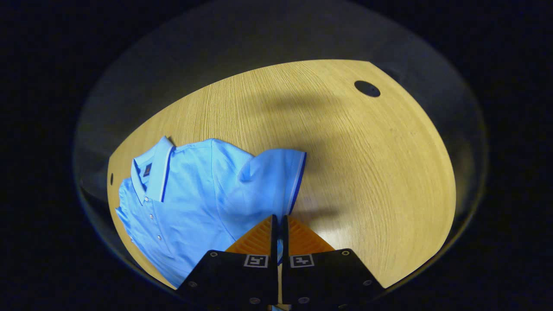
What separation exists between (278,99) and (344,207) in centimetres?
18.4

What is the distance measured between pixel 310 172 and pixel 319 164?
15mm

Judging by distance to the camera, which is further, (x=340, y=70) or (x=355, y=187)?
(x=340, y=70)

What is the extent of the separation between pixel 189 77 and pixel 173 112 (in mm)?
92

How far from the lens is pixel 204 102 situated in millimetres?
207

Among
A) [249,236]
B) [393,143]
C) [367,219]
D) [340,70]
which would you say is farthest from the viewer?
[340,70]

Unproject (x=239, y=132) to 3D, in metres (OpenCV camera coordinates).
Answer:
(-0.050, -0.039, 0.175)

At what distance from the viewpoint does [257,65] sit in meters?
0.218

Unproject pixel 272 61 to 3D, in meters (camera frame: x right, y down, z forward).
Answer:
(-0.009, -0.224, 0.215)

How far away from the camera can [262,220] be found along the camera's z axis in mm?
135

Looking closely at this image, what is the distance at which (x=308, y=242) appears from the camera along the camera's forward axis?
8.7 cm

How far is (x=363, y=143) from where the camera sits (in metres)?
0.151

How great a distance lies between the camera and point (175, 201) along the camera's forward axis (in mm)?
153

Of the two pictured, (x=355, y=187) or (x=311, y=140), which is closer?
(x=355, y=187)

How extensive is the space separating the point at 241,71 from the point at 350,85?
8.43 inches

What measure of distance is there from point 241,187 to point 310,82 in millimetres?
213

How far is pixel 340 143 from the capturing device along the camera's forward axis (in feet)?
0.508

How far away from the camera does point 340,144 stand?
0.155 meters

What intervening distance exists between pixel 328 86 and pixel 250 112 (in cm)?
14.0

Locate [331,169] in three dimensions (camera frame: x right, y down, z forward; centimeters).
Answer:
(6.0, 1.4, 14.6)

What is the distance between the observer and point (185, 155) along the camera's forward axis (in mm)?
169

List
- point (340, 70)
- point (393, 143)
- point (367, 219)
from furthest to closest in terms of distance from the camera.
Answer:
1. point (340, 70)
2. point (393, 143)
3. point (367, 219)
